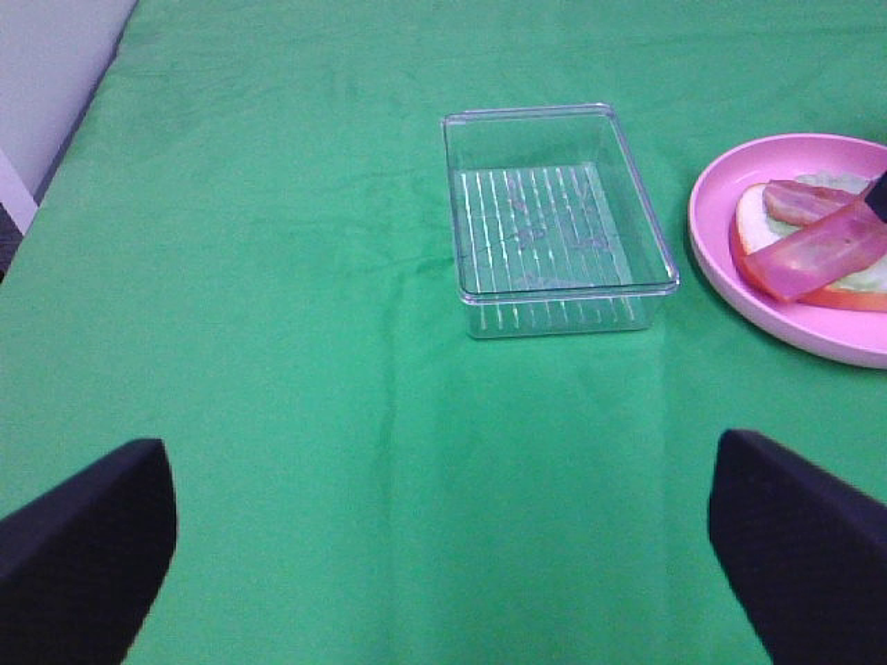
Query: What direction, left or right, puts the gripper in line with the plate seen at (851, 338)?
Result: right
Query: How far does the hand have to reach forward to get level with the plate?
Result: 294 mm
